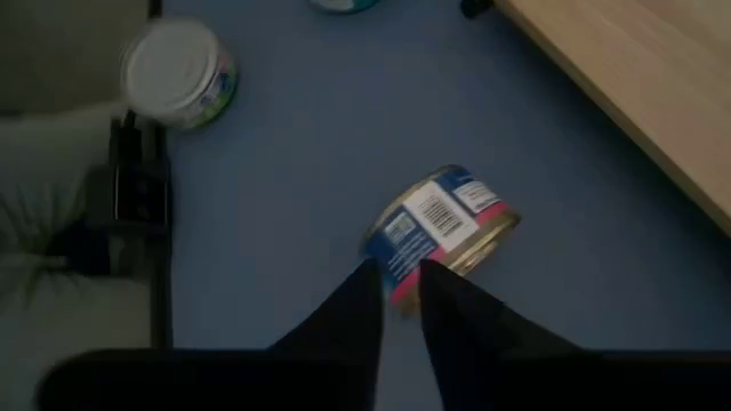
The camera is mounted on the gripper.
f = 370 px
| camera-to-surface at (431, 199) distance (inches) | 7.1 |
| farther target (the surface at (241, 130), the surface at (657, 50)) | surface at (241, 130) |
| the surface at (484, 153) vs the surface at (697, 180) nearer camera | surface at (697, 180) |
| measured distance the surface at (657, 50) to the surface at (431, 199) (inches) | 6.0 |
| camera depth of the surface at (636, 247) (inches) | 9.0 |
